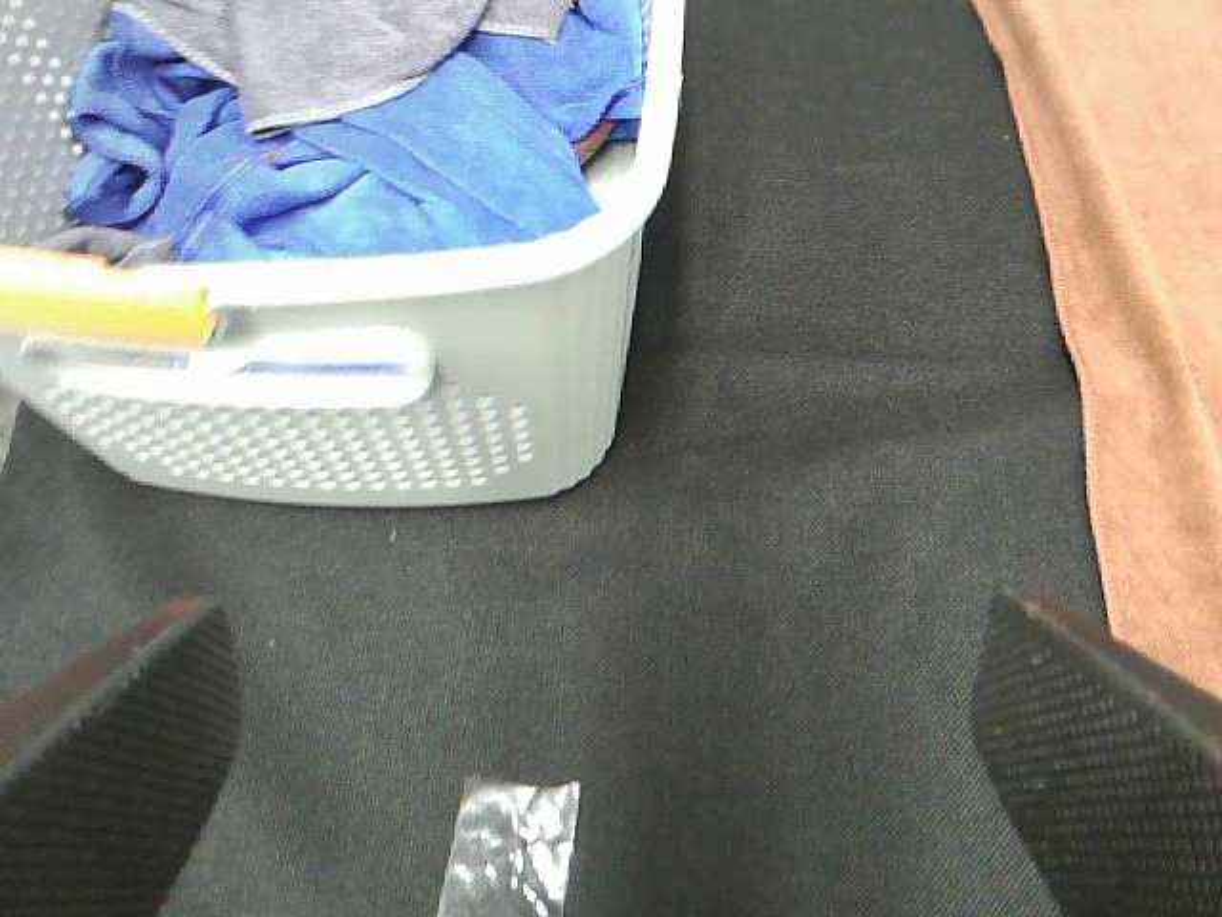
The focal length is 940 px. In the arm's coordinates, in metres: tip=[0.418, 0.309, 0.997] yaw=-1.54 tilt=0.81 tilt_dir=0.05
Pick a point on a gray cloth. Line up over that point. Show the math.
Gray cloth: at (327, 46)
Going straight down, the gripper lands at: (605, 800)
Error right in the image ≈ -0.134 m
Error up in the image ≈ 0.326 m
Image right, in the arm's axes = (cos(yaw), sin(yaw)) = (cos(-1.54), sin(-1.54)) = (0.031, -1.000)
Image up, in the arm's axes = (-sin(yaw), cos(yaw)) = (1.000, 0.031)
Move = error right · image right + error up · image up = -0.134 · (0.031, -1.000) + 0.326 · (1.000, 0.031) = (0.322, 0.144) m
New position = tip + move = (0.418, 0.309) + (0.322, 0.144) = (0.740, 0.453) m
Length of the move = √(0.322² + 0.144²) = 0.353 m
Lined up before the move (within 0.02 m)? 0.353 ≥ 0.02, so no
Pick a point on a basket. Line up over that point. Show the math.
Basket: at (384, 409)
Going straight down, the gripper lands at: (605, 800)
Error right in the image ≈ -0.076 m
Error up in the image ≈ 0.114 m
Image right, in the arm's axes = (cos(yaw), sin(yaw)) = (cos(-1.54), sin(-1.54)) = (0.031, -1.000)
Image up, in the arm's axes = (-sin(yaw), cos(yaw)) = (1.000, 0.031)
Move = error right · image right + error up · image up = -0.076 · (0.031, -1.000) + 0.114 · (1.000, 0.031) = (0.112, 0.080) m
New position = tip + move = (0.418, 0.309) + (0.112, 0.080) = (0.530, 0.389) m
Length of the move = √(0.112² + 0.080²) = 0.138 m
Lined up before the move (within 0.02 m)? 0.138 ≥ 0.02, so no
